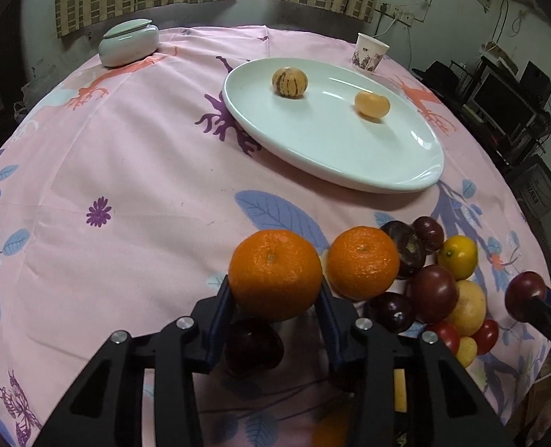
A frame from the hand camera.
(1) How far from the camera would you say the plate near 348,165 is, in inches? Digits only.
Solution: 7.7
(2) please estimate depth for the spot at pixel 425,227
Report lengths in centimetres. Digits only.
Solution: 15.3
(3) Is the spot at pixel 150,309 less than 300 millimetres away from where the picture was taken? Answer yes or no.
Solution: yes
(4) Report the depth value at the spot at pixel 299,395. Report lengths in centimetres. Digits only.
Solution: 9.8
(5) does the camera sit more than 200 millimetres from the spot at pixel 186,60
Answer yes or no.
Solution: yes
